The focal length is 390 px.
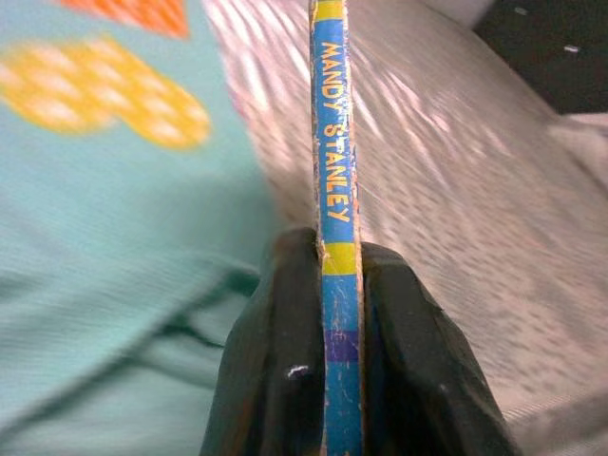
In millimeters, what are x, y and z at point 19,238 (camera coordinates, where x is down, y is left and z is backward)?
(5, 123, -163)

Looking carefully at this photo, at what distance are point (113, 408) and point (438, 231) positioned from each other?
0.302 meters

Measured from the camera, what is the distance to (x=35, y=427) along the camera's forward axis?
4.77 inches

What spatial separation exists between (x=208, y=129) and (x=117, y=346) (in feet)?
0.595

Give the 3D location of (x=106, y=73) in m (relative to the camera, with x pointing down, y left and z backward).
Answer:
(-0.108, 0.142, -0.270)

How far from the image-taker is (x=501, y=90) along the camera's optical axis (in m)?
1.017

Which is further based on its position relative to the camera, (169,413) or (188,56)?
(188,56)

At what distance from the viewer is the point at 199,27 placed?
1.285ft

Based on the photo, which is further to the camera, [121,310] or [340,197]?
[121,310]

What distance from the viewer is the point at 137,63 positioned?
29.6 centimetres

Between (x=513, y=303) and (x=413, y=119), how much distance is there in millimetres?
289

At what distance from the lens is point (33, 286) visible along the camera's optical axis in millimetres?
149

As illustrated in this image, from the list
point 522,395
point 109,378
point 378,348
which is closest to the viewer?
point 378,348

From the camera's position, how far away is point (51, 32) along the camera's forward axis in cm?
26.9

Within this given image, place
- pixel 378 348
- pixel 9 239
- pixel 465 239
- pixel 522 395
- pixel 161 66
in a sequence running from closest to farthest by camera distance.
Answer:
pixel 378 348, pixel 9 239, pixel 522 395, pixel 161 66, pixel 465 239

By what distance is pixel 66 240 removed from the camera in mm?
174

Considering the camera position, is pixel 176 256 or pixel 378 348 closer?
pixel 378 348

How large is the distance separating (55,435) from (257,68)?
0.355m

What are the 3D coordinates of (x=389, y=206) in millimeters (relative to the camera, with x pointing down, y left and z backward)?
(-18, -71, -347)

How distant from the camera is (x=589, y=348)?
1.180 feet

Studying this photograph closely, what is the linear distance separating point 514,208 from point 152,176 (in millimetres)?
450

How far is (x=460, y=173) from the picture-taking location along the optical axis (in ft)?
1.600

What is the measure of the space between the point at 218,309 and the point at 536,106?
1.275m
